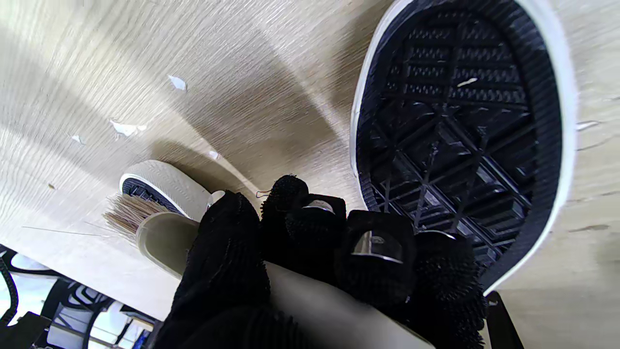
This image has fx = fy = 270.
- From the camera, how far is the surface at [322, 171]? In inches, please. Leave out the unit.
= 7.7
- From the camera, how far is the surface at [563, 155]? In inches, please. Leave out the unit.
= 3.5
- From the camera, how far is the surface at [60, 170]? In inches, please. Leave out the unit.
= 11.5
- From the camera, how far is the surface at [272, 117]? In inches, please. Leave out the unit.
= 6.8
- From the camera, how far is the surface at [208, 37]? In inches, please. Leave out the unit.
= 5.7
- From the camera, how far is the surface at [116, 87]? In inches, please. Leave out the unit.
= 7.3
